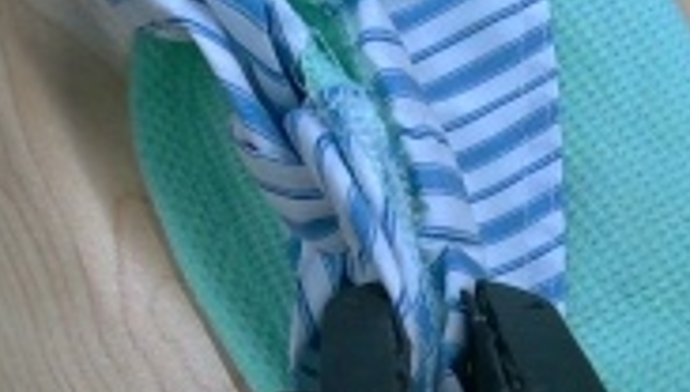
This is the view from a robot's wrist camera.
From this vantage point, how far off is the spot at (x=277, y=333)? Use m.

0.143 m or so.

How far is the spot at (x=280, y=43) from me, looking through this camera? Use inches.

About 4.4 in from the camera.

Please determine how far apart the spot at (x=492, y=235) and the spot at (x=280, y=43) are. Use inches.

roughly 2.1 in

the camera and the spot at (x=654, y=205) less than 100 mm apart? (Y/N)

N.

